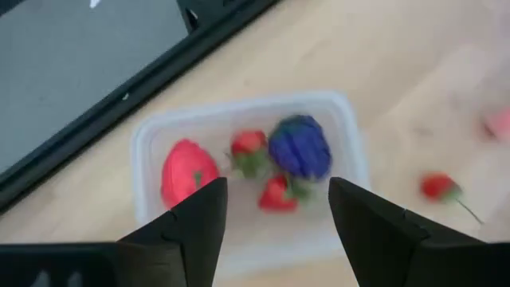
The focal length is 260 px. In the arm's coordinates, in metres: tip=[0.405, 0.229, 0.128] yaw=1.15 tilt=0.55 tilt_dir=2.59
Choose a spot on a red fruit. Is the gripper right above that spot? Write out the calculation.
Red fruit: at (275, 202)
Going straight down, the gripper lands at: (257, 193)
Error right in the picture ~ 0.012 m
Error up in the picture ~ -0.008 m
Picture right, in the arm's axes = (cos(yaw), sin(yaw)) = (cos(1.15), sin(1.15)) = (0.408, 0.913)
Picture up, in the arm's axes = (-sin(yaw), cos(yaw)) = (-0.913, 0.408)
Move = error right * picture right + error up * picture up = 0.012 * (0.408, 0.913) + (-0.008) * (-0.913, 0.408) = (0.012, 0.008) m
Target = tip + move = (0.405, 0.229) + (0.012, 0.008) = (0.417, 0.237) m
Distance to move = sqrt(0.012**2 + 0.008**2) = 0.014 m
Lined up (within 0.02 m)? 0.014 < 0.02, so yes
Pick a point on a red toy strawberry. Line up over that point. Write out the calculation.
Red toy strawberry: at (249, 147)
Going straight down, the gripper lands at: (257, 193)
Error right in the picture ~ -0.009 m
Error up in the picture ~ 0.038 m
Picture right, in the arm's axes = (cos(yaw), sin(yaw)) = (cos(1.15), sin(1.15)) = (0.408, 0.913)
Picture up, in the arm's axes = (-sin(yaw), cos(yaw)) = (-0.913, 0.408)
Move = error right * picture right + error up * picture up = -0.009 * (0.408, 0.913) + 0.038 * (-0.913, 0.408) = (-0.038, 0.007) m
Target = tip + move = (0.405, 0.229) + (-0.038, 0.007) = (0.367, 0.236) m
Distance to move = sqrt((-0.038)**2 + 0.007**2) = 0.039 m
Lined up before the move (within 0.02 m)? 0.039 >= 0.02, so no
